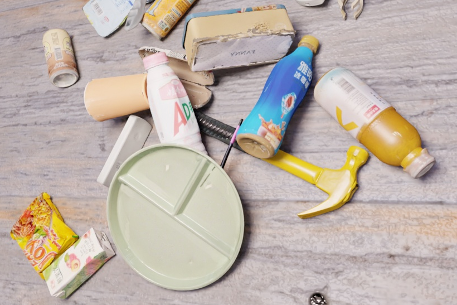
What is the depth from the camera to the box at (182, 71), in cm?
90.0
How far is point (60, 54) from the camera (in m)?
1.03
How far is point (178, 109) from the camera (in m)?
0.80
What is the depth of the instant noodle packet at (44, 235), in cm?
93.6
